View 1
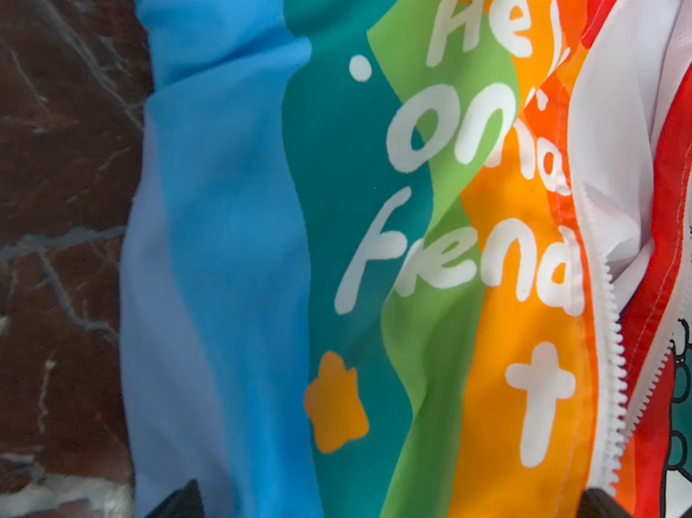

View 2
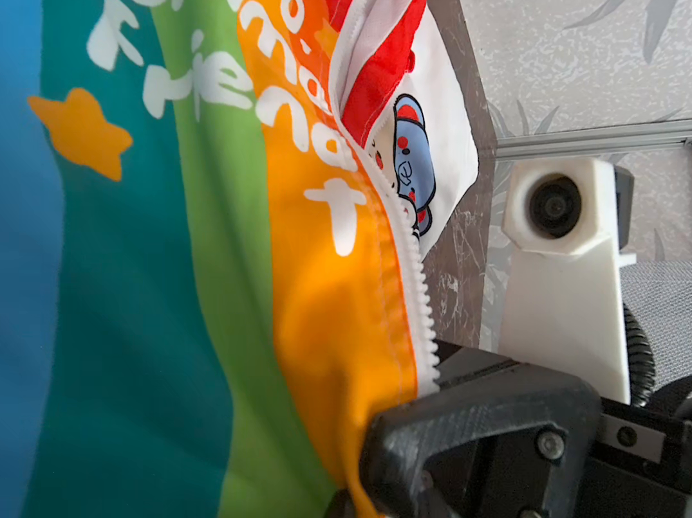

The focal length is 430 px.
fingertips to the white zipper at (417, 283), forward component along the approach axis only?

40 millimeters

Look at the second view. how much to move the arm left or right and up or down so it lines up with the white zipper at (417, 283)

right: 9 millimeters; up: 32 millimeters

